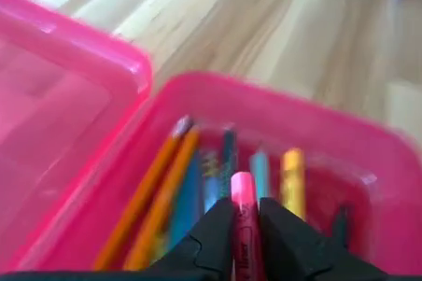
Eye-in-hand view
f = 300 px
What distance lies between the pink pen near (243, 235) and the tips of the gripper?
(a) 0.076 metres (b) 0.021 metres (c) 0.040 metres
(b) 0.021 metres
